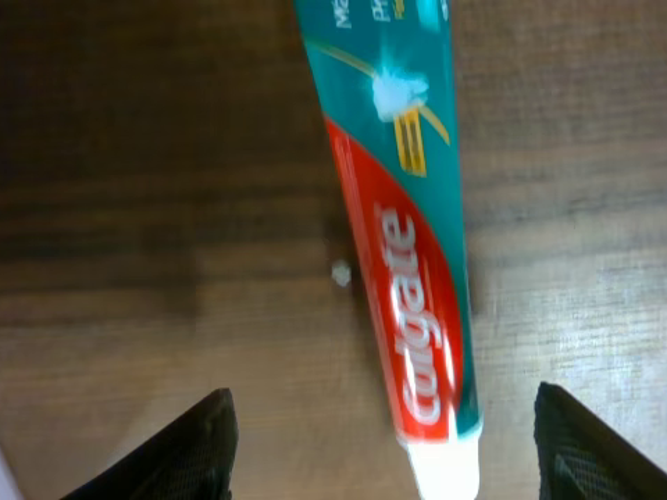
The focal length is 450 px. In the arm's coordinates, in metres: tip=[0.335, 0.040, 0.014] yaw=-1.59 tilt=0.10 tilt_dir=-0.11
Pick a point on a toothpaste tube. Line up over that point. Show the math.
Toothpaste tube: at (378, 40)
Spot straight below the gripper: (368, 352)
Offset right in the image ≈ 0.002 m
Offset up in the image ≈ 0.073 m
Image right, in the arm's axes = (cos(yaw), sin(yaw)) = (cos(-1.59), sin(-1.59)) = (-0.019, -1.000)
Image up, in the arm's axes = (-sin(yaw), cos(yaw)) = (1.000, -0.019)
Move = offset right × image right + offset up × image up = 0.002 × (-0.019, -1.000) + 0.073 × (1.000, -0.019) = (0.073, -0.003) m
New position = tip + move = (0.335, 0.040) + (0.073, -0.003) = (0.408, 0.037) m
Distance to move = √(0.073² + (-0.003)²) = 0.073 m
Lined up already (within 0.02 m)? 0.073 ≥ 0.02, so no
